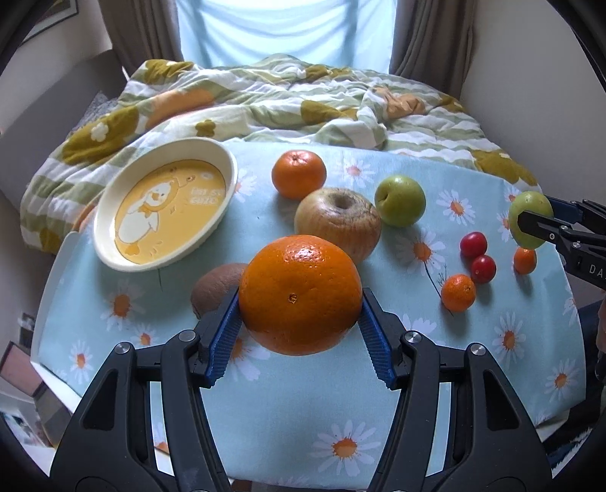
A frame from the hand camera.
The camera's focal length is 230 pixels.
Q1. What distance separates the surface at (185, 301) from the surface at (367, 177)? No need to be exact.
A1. approx 25 cm

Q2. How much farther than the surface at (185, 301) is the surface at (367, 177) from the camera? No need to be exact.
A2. Estimated 8 cm.

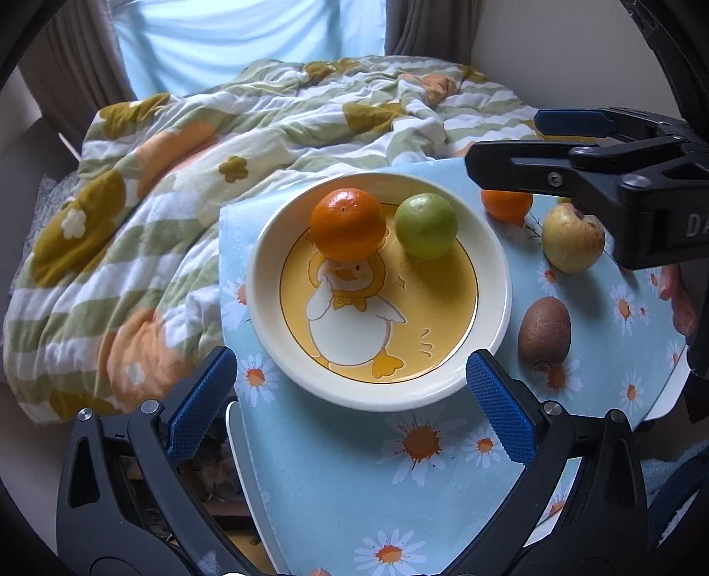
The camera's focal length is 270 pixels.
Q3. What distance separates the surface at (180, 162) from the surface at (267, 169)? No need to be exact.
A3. approx 24 cm

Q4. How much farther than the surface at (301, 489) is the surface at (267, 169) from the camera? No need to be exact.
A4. Estimated 42 cm.

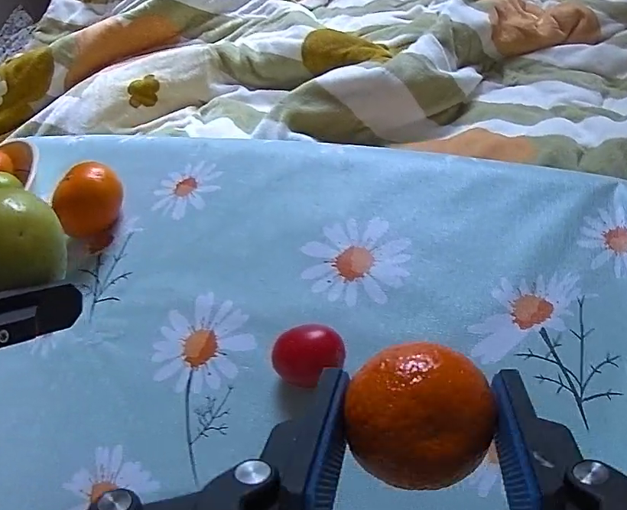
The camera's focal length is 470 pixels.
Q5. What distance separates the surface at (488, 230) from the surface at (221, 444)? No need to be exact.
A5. approx 18 cm

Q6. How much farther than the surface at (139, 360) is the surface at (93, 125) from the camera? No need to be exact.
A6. Estimated 51 cm.

